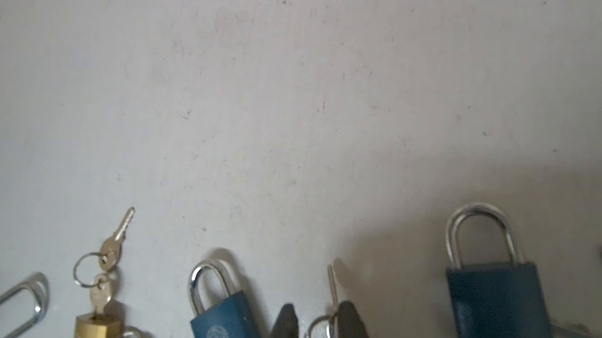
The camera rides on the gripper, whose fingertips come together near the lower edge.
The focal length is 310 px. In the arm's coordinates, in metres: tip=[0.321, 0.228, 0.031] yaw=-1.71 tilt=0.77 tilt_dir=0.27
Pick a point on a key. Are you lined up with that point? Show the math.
Key: pixel (331, 285)
Spot straight below the gripper: (315, 319)
Error right in the image ≈ -0.003 m
Error up in the image ≈ 0.005 m
Image right, in the arm's axes = (cos(yaw), sin(yaw)) = (cos(-1.71), sin(-1.71)) = (-0.139, -0.990)
Image up, in the arm's axes = (-sin(yaw), cos(yaw)) = (0.990, -0.139)
Move = error right · image right + error up · image up = -0.003 · (-0.139, -0.990) + 0.005 · (0.990, -0.139) = (0.005, 0.002) m
Goal = tip + move = (0.321, 0.228) + (0.005, 0.002) = (0.326, 0.230) m
Length of the move = √(0.005² + 0.002²) = 0.005 m
Lined up (within 0.02 m)? 0.005 < 0.02, so yes
